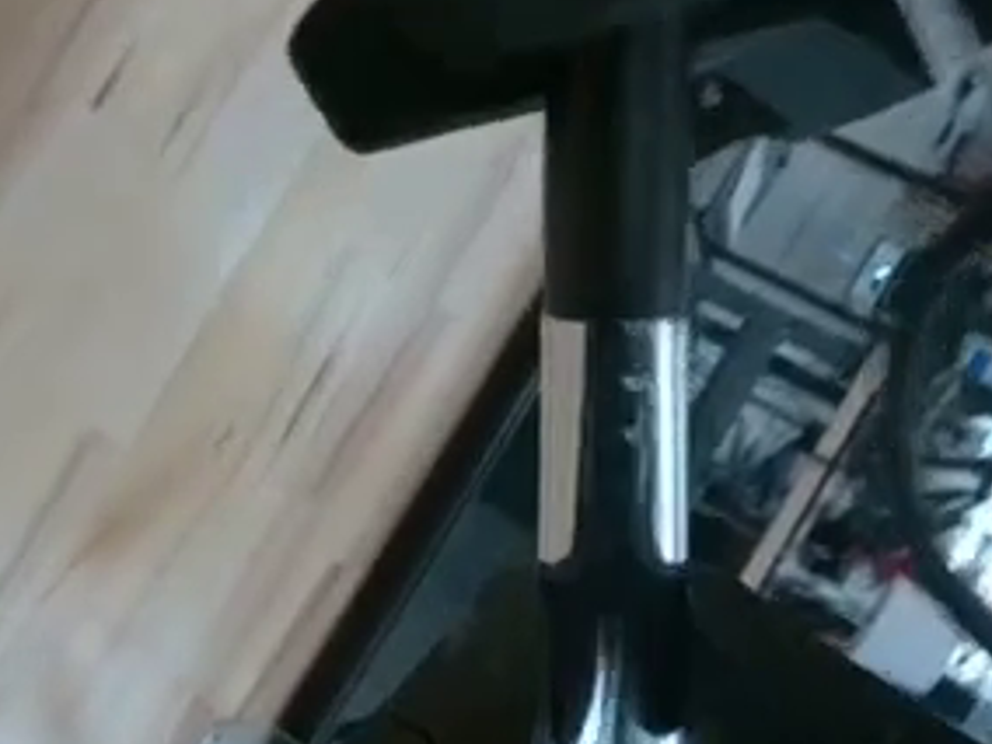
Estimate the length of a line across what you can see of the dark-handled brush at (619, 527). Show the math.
Real size ≈ 1.3 cm
Edge pixels: (539, 527), (686, 527)
Size in pixels = 686 − 539 = 147 px
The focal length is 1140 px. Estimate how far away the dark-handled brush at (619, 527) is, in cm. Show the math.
Depth = focal length × real size / size in pixels = 1140 × 1.3 / 147 = 10.1 cm
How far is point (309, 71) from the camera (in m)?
0.093
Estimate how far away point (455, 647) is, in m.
0.087
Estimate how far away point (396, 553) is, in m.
0.543
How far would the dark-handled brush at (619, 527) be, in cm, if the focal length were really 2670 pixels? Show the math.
Depth = focal length × real size / size in pixels = 2670 × 1.3 / 147 = 23.6 cm
